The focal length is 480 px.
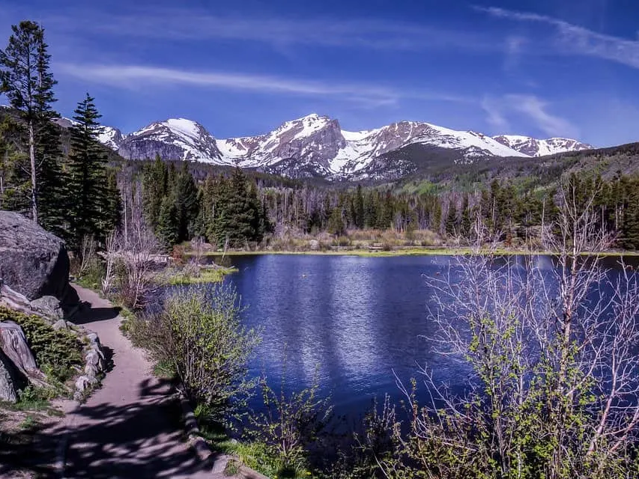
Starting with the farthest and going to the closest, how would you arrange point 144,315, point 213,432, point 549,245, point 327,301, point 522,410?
point 327,301
point 144,315
point 213,432
point 549,245
point 522,410

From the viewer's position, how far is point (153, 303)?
74.6 ft

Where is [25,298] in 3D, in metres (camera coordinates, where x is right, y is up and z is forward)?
(-8.96, -1.79, 14.13)

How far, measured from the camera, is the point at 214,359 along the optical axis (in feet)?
35.6

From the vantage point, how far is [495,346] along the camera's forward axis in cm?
773

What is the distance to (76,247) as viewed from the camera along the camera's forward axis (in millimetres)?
33361

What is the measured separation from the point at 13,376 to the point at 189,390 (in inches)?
147

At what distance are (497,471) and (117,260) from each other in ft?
89.4

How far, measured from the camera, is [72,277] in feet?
93.7

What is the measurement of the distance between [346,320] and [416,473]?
20.1 metres

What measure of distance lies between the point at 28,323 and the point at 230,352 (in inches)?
213

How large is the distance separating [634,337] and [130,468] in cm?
789

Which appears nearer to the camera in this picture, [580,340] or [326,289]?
[580,340]

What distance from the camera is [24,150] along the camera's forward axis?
2918 cm

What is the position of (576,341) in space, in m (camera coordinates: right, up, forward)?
(3.56, -1.42, 6.78)

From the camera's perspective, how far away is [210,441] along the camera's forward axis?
9.26 meters

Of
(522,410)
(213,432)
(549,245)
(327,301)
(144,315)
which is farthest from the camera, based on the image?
(327,301)

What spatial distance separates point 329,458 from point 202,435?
142 inches

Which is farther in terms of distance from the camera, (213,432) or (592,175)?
(213,432)

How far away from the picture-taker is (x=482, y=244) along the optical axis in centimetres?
978

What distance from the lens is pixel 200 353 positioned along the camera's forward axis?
11322mm

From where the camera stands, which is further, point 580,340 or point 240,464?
point 580,340

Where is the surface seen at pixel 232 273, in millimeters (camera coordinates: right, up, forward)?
(-8797, -3451, 47784)
